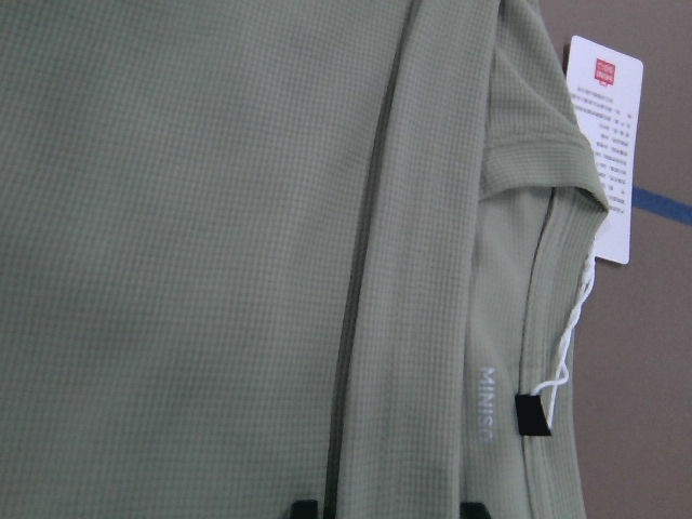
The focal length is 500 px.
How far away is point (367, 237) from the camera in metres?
0.174

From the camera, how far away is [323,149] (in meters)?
0.174

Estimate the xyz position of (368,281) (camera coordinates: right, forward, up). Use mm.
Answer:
(7, 168, -8)

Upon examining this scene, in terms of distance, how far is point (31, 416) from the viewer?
132 millimetres

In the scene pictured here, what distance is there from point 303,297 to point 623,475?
15.0 centimetres

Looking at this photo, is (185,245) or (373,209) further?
(373,209)

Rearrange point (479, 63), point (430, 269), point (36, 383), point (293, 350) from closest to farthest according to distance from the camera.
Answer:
point (36, 383), point (293, 350), point (430, 269), point (479, 63)

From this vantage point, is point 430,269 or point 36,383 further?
point 430,269

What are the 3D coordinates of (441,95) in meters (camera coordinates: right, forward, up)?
(0.037, 0.198, 0.064)

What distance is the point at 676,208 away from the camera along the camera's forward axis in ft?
0.775

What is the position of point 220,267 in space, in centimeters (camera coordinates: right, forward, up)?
(-3.9, 15.4, -0.3)

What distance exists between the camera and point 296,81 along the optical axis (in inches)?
6.94

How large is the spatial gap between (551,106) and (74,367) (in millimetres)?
200

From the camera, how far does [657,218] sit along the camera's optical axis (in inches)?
9.09

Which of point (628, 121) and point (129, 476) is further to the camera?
point (628, 121)

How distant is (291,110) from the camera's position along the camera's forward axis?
17.3cm

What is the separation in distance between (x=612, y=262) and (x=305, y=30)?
159 millimetres

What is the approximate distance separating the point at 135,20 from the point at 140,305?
9.2 centimetres

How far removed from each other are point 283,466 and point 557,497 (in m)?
0.102

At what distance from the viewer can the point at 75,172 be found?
0.476ft

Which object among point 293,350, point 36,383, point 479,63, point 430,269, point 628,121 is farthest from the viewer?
point 628,121

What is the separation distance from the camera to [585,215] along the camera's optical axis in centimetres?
21.1

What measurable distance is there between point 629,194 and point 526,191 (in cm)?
6.0
